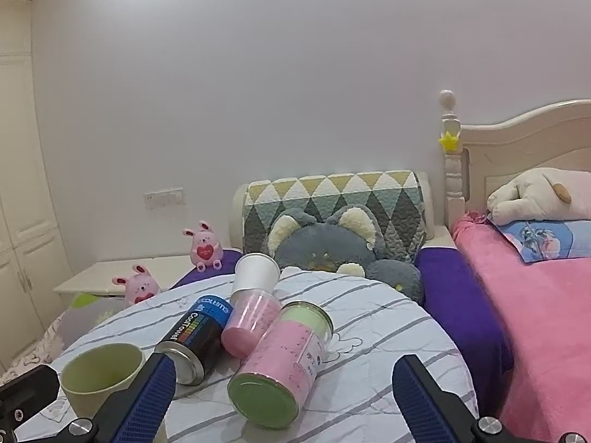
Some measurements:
### Does reaching the white cup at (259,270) with the camera take a longer move than reaching the green-and-pink can at (271,388)?
Yes

### If y increases upward from the bottom of the image, is the y of the white cup minus the y of the blue-black can at (192,344) positive or negative?
Positive

### Starting from the middle of the photo, should the arm slide right or left to touch the blue-black can at (192,344)?
Left

